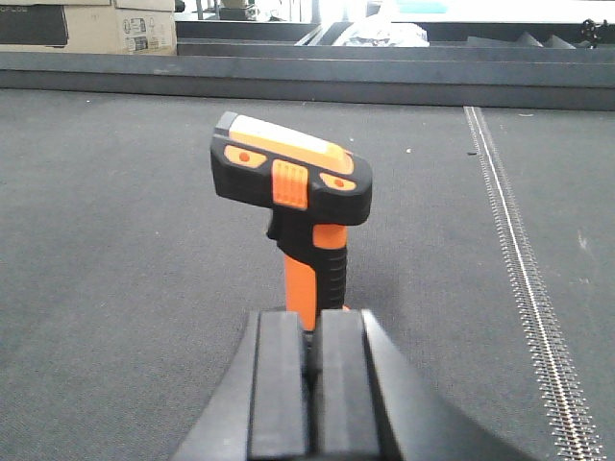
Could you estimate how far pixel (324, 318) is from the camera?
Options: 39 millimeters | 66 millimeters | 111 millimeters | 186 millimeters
111 millimeters
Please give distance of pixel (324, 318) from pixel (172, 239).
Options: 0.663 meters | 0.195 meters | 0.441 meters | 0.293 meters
0.441 meters
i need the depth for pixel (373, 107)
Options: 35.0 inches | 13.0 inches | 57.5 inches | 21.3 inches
35.0 inches
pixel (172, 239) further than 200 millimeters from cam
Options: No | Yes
Yes
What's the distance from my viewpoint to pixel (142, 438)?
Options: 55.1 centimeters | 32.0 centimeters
32.0 centimeters
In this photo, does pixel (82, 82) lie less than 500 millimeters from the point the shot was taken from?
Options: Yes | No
No
